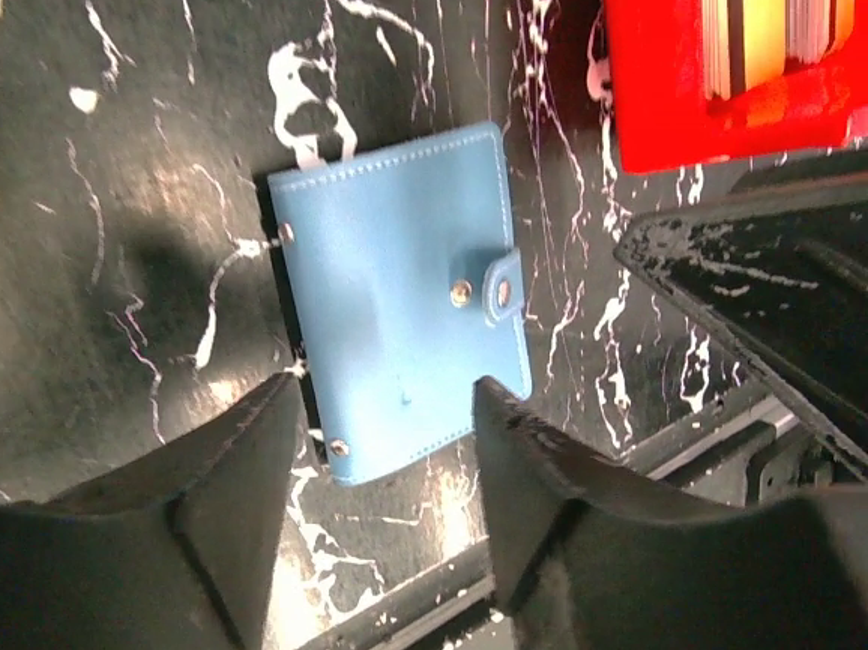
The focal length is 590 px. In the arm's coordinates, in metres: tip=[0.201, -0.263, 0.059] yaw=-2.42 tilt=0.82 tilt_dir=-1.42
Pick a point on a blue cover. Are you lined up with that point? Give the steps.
Blue cover: pixel (395, 224)
Where the gripper would land if lowered vertically: (324, 355)
Gap right in the picture: about 0.022 m
Gap up in the picture: about 0.039 m
Picture right, in the arm's axes = (cos(yaw), sin(yaw)) = (cos(-2.42), sin(-2.42)) = (-0.751, -0.661)
Picture up, in the arm's axes = (-sin(yaw), cos(yaw)) = (0.661, -0.751)
Move = gap right * picture right + gap up * picture up = 0.022 * (-0.751, -0.661) + 0.039 * (0.661, -0.751) = (0.009, -0.044) m
Goal = tip + move = (0.201, -0.263) + (0.009, -0.044) = (0.210, -0.307) m
Length of the move = sqrt(0.009^2 + (-0.044)^2) = 0.045 m
Lined up (within 0.02 m)? 0.045 >= 0.02, so no
